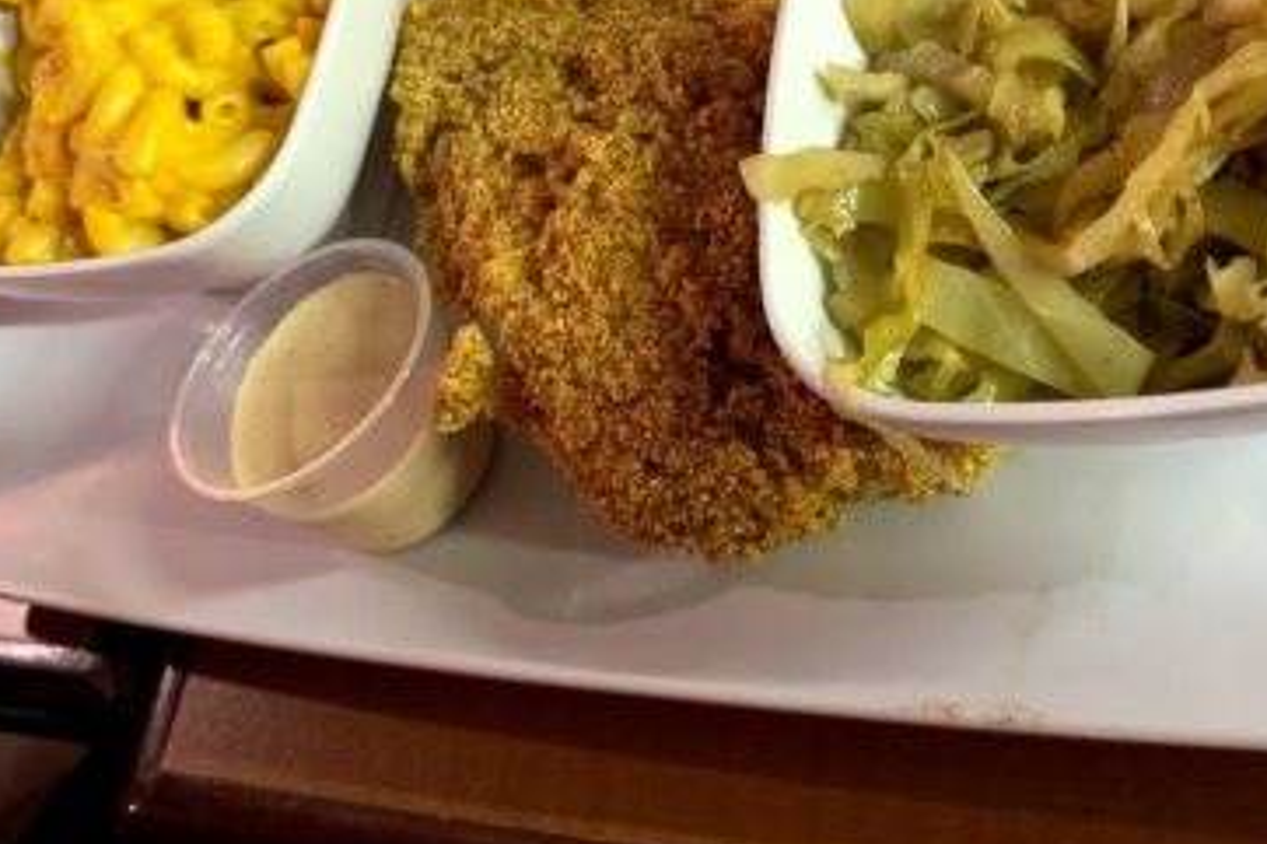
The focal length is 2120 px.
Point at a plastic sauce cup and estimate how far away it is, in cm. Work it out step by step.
Pixel: (330, 404)
Edge pixels: (260, 285), (414, 541)
Size in pixels = √((414 − 260)² + (541 − 285)²) = 299 px
Physical size ≈ 6.5 cm
Depth = focal length × physical size / size in pixels = 2120 × 6.5 / 299 = 46.1 cm
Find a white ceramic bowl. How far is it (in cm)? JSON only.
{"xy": [267, 201], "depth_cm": 45.7}
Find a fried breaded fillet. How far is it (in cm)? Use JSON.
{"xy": [624, 239], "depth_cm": 41.6}
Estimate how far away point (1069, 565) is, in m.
0.392
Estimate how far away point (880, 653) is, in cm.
39.3
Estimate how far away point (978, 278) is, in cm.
38.1
